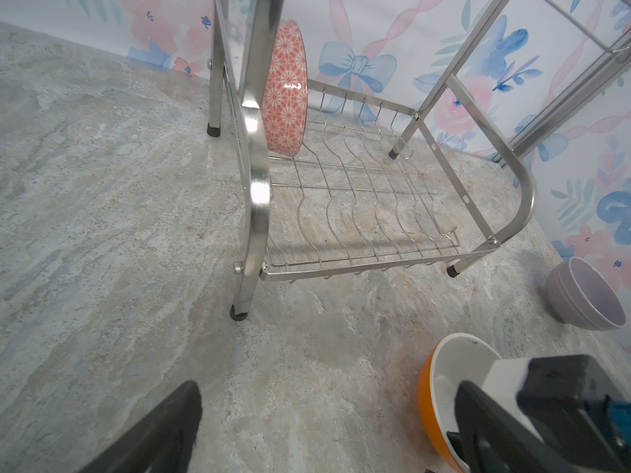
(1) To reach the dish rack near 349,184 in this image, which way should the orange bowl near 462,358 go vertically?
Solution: up
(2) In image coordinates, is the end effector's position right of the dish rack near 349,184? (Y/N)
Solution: N
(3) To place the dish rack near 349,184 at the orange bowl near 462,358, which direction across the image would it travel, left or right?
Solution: right
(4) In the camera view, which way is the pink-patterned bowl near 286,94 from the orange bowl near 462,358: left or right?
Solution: left
